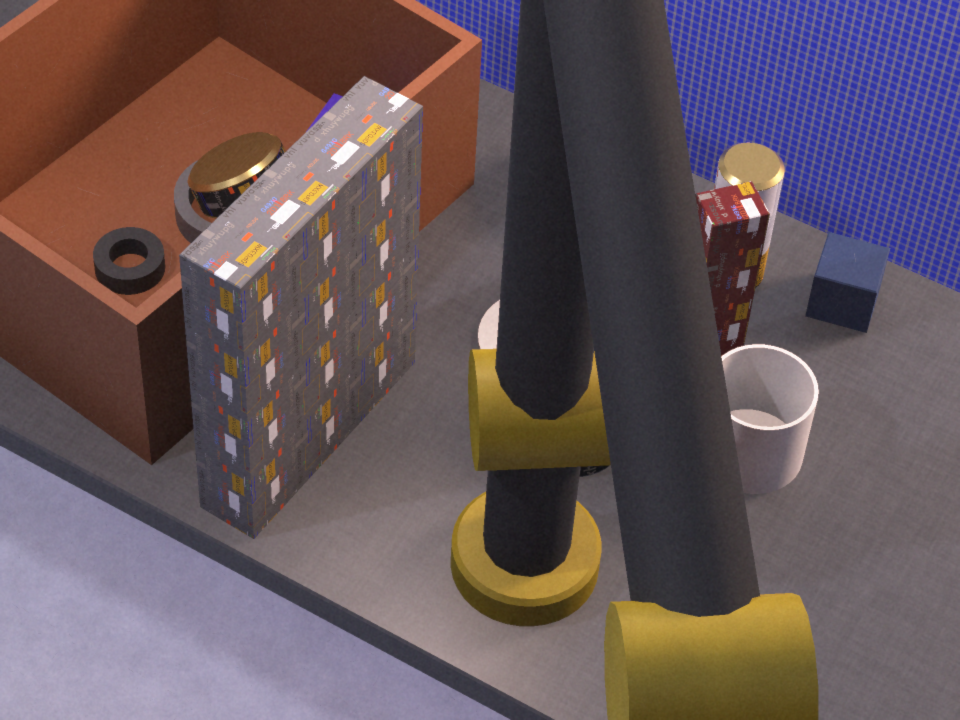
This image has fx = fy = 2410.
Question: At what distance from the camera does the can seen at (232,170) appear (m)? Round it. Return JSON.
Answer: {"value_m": 2.0}

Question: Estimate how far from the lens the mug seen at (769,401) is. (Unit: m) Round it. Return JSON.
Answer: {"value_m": 1.9}

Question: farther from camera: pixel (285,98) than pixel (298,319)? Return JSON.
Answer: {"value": true}

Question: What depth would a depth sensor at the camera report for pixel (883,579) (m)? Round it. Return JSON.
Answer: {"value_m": 1.8}

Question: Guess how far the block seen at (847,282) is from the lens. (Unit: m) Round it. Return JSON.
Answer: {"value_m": 2.0}

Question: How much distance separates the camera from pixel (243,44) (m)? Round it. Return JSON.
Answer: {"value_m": 2.2}

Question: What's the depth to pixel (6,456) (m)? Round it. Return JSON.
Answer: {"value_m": 3.0}

